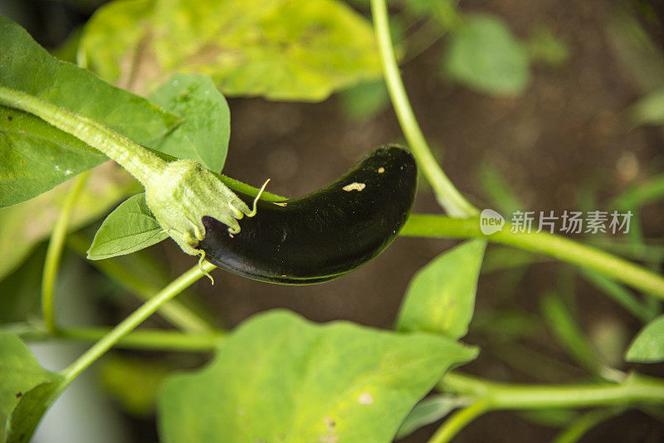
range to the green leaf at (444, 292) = 39 cm.
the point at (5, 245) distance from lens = 47 cm.
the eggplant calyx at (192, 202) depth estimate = 29 cm.
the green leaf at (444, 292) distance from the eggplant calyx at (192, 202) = 16 cm.
